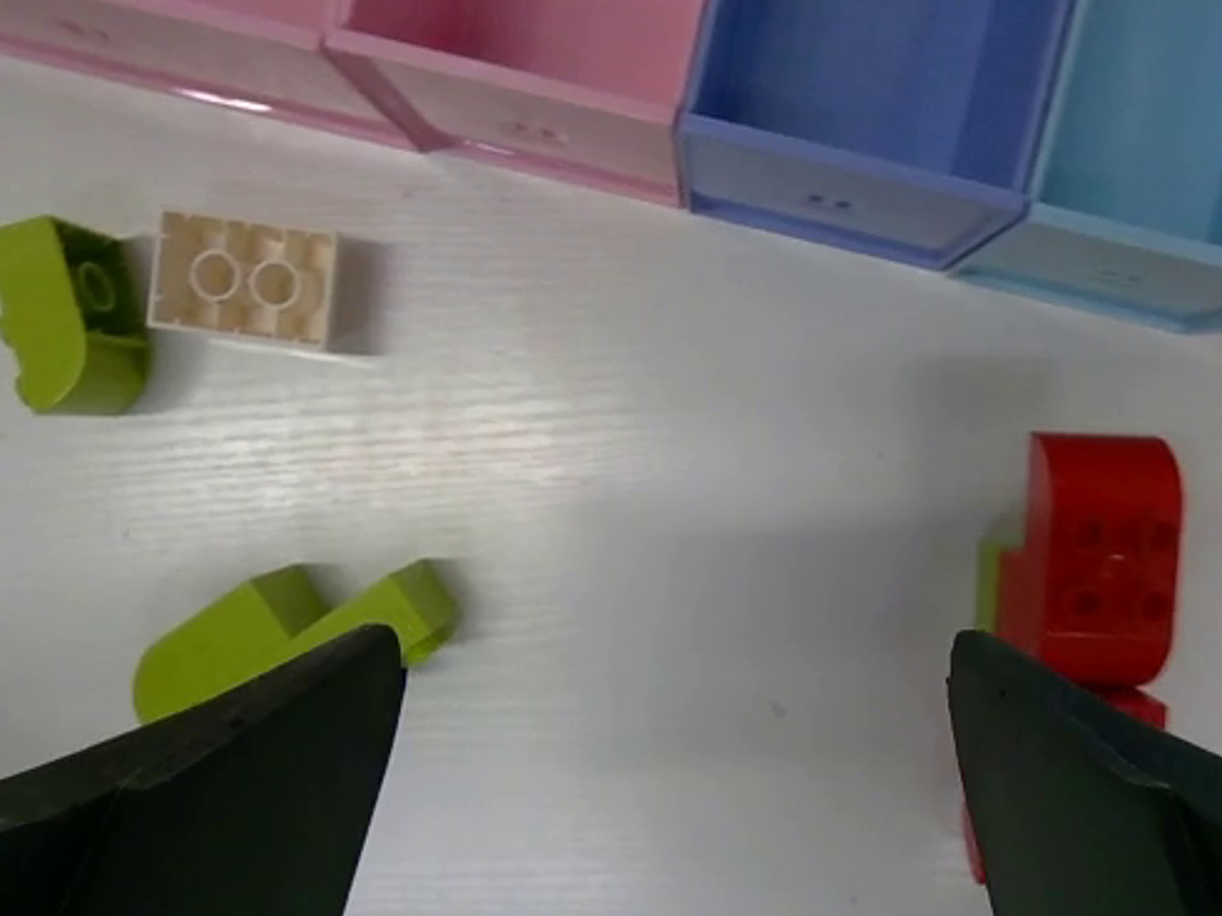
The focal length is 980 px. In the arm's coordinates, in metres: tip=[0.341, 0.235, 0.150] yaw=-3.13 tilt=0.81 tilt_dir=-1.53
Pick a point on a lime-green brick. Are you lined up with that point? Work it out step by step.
Lime-green brick: pixel (58, 277)
Spot straight below the gripper: (705, 563)
Gap right in the image ≈ -0.163 m
Gap up in the image ≈ 0.076 m
Image right, in the arm's axes = (cos(yaw), sin(yaw)) = (cos(-3.13), sin(-3.13)) = (-1.000, -0.012)
Image up, in the arm's axes = (-sin(yaw), cos(yaw)) = (0.012, -1.000)
Move = gap right · image right + gap up · image up = -0.163 · (-1.000, -0.012) + 0.076 · (0.012, -1.000) = (0.164, -0.074) m
Goal = tip + move = (0.341, 0.235) + (0.164, -0.074) = (0.505, 0.161) m
Length of the move = √(0.164² + (-0.074)²) = 0.180 m
Lined up (within 0.02 m)? 0.180 ≥ 0.02, so no
